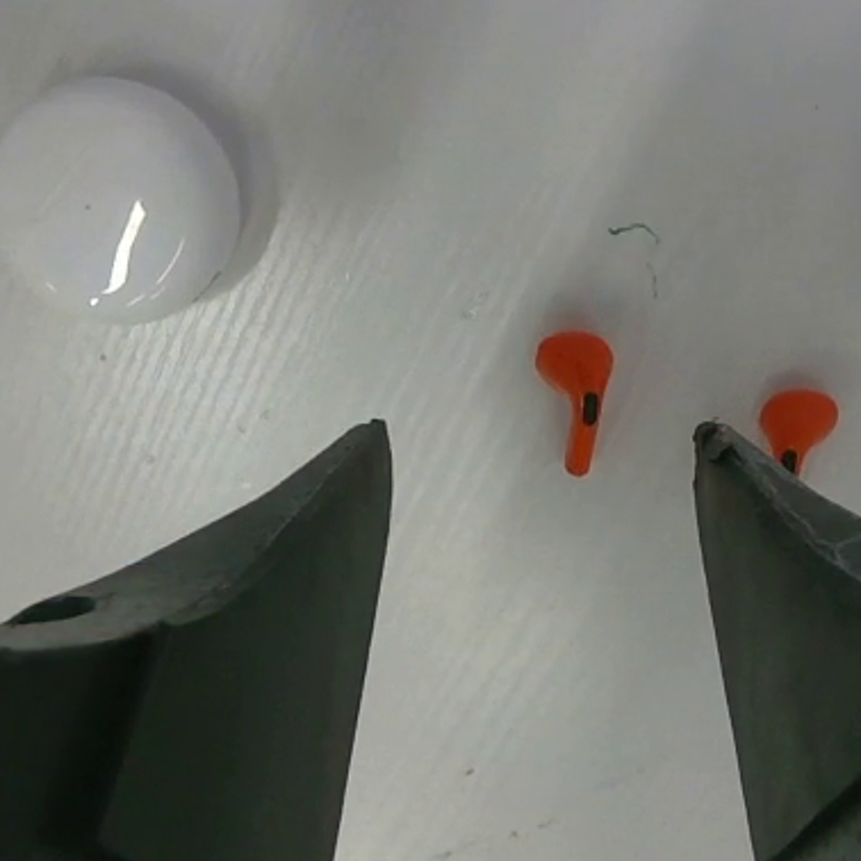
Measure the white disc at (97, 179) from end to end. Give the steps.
Real size ≈ 4.7 cm
Opposite edges: (39, 101), (190, 302)
Size in the image = √((190 − 39)² + (302 − 101)²) = 251 px
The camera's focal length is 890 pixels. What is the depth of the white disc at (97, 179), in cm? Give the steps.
Distance = focal length × real size / size in the image = 890 × 4.7 / 251 = 16.7 cm
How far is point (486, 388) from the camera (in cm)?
19.7
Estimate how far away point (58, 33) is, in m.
0.18
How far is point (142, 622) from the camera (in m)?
0.07
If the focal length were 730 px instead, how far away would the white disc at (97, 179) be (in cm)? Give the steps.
Distance = focal length × real size / size in the image = 730 × 4.7 / 251 = 13.7 cm
